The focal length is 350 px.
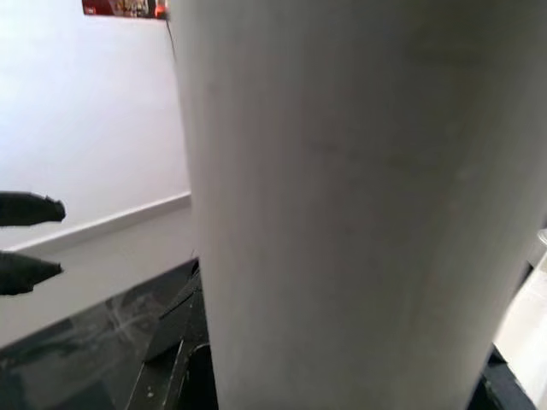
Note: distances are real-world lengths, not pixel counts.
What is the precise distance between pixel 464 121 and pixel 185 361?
2.27 inches

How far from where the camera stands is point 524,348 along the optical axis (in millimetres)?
291

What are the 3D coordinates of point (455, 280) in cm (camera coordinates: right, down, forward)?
(2.6, 1.1, 4.9)

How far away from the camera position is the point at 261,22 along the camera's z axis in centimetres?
3.9

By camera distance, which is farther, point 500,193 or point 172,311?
point 172,311

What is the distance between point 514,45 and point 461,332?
0.042 metres

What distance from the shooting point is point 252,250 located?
0.050 meters

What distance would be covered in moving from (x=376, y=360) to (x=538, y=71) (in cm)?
4.7

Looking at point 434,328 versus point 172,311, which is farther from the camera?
point 172,311

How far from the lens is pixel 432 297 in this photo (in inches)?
1.94

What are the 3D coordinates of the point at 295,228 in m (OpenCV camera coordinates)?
(0.003, 0.004, 0.047)

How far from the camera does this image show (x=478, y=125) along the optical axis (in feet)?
0.134

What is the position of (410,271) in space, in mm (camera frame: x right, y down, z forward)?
(19, 10, 47)

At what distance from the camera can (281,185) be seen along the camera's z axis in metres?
0.046

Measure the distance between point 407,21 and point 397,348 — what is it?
4.6 centimetres

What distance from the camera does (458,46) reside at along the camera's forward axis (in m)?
0.038

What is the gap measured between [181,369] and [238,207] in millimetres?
32

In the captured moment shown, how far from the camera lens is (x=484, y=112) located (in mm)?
40

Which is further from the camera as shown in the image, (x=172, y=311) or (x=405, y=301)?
(x=172, y=311)

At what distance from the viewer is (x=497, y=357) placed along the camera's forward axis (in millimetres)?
65
